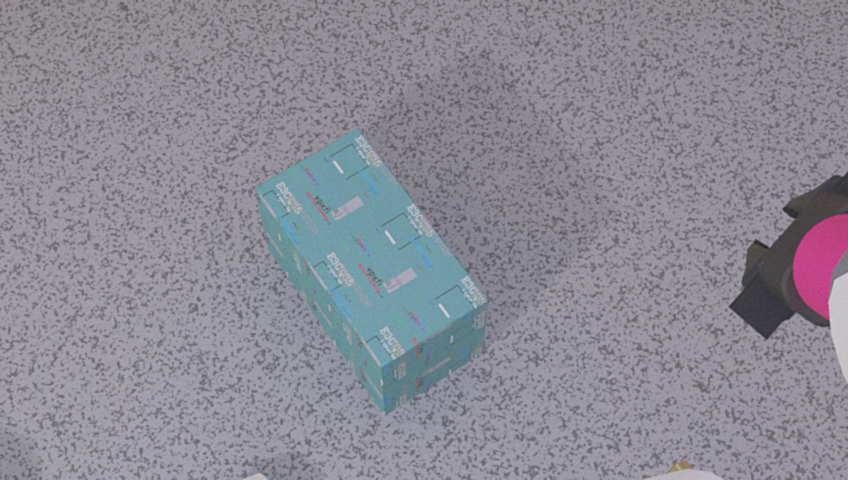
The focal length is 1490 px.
Input: I'd like to know the distance between the point at (803, 328) and the box at (372, 270). [m] No need to be exact.
Output: 0.26 meters.
Input: If I'm looking through this camera, how far away is the box at (372, 270)? [m] No need to be exact.
Output: 0.80 meters.
Input: Which is further into the scene, the point at (416, 323) or the point at (605, 43)?
Output: The point at (605, 43).
Input: What's the distance to the point at (437, 365) from the camera position? [m] No need to be exact.
Output: 0.83 meters.
Input: What's the distance to the point at (346, 282) from the camera position? [m] No need to be exact.
Output: 0.79 meters.
Input: Estimate the distance between the camera and the point at (152, 349). [m] No need to be exact.
Output: 0.86 meters.
